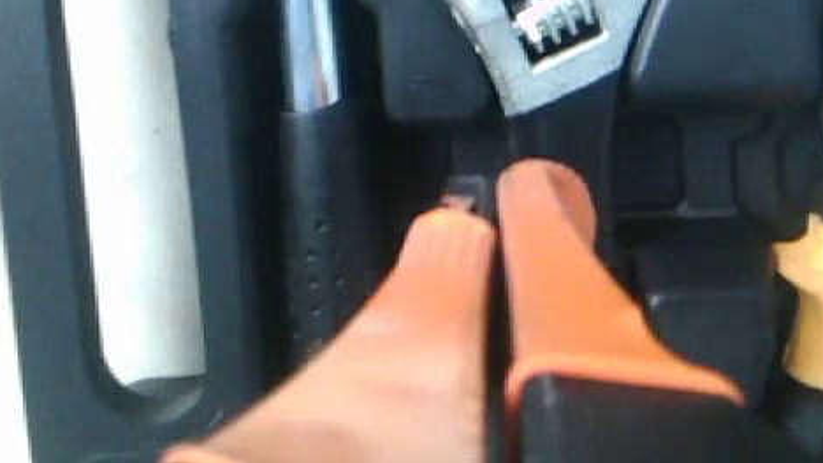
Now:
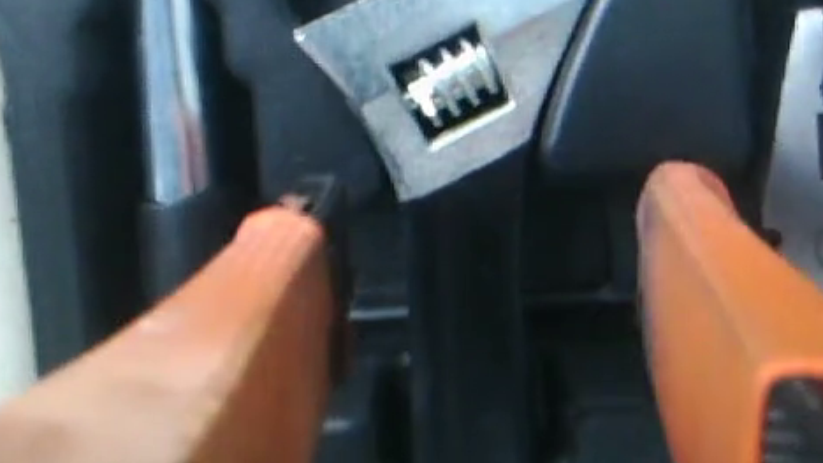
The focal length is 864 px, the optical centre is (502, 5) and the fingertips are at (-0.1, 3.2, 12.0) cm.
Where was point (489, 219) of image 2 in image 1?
[582, 135]
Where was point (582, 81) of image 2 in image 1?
[668, 17]
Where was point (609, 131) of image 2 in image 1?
[691, 62]
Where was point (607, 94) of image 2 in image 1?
[690, 29]
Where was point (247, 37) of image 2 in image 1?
out of view
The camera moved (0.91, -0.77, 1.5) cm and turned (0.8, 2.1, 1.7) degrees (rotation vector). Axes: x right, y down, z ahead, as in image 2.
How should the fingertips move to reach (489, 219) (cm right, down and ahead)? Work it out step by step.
In image 1: (582, 135)
Lens distortion: small
Corrected for the turn = (582, 135) rotated by (-0.8, -2.1, -1.7) degrees = (554, 145)
Parallax in y = 145 - 219 = -74 px
Pixels from centre = 145 - 5 = 140 px
Depth = (focal length * move down - pixels from centre * move ahead) / parallax = (864 * (-0.77) - 140 * 1.5) / (-74) = (-665.28 - 210) / (-74) = -875.28 / (-74) = 11.8 cm
Right of the camera = (x - centre x) * depth / focal length = (489 - 502) * 11.8 / 864 = -0.2 cm
Down from the camera = (y - centre y) * depth / focal length = (219 - 5) * 11.8 / 864 = 2.9 cm
Offset = (right, down, depth) - fingertips = (-0.2, 2.9, 11.8) - (-0.1, 3.2, 12.0) = (-0.1, -0.3, -0.2) cm
Between the fingers? yes
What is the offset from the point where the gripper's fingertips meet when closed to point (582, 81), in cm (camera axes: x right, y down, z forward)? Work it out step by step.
In image 1: (668, 17)
Lens distortion: small
Corrected for the turn = (668, 17) rotated by (-0.8, -2.1, -1.7) degrees = (636, 25)
Parallax in y = 25 - 81 = -56 px
Pixels from centre = 25 - 5 = 20 px
Depth = (focal length * move down - pixels from centre * move ahead) / parallax = (864 * (-0.77) - 20 * 1.5) / (-56) = (-665.28 - 30) / (-56) = -695.28 / (-56) = 12.4 cm
Right of the camera = (x - centre x) * depth / focal length = (582 - 502) * 12.4 / 864 = 1.1 cm
Down from the camera = (y - centre y) * depth / focal length = (81 - 5) * 12.4 / 864 = 1.1 cm
Offset = (right, down, depth) - fingertips = (1.1, 1.1, 12.4) - (-0.1, 3.2, 12.0) = (1.2, -2.1, 0.4) cm
Between the fingers? no
